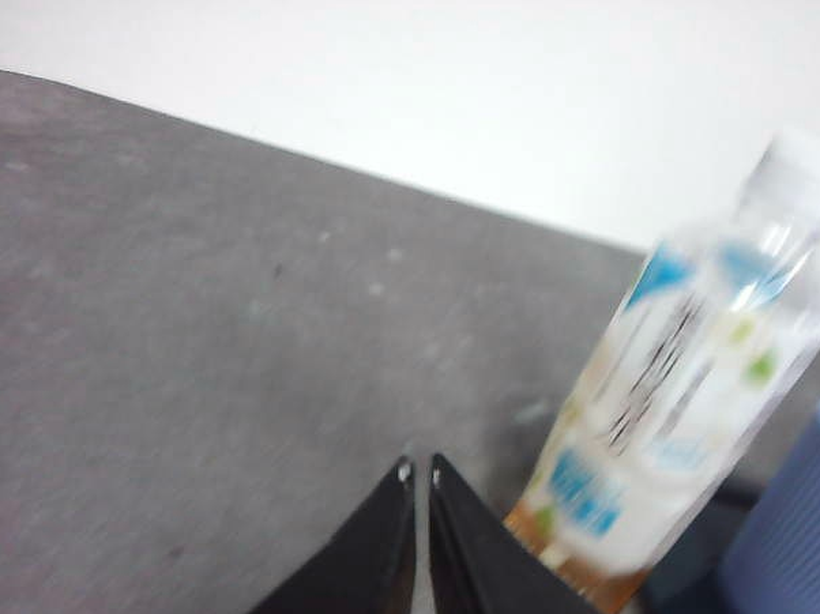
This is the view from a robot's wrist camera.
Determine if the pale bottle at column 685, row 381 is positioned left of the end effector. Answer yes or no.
No

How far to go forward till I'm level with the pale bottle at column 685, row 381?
8.1 cm

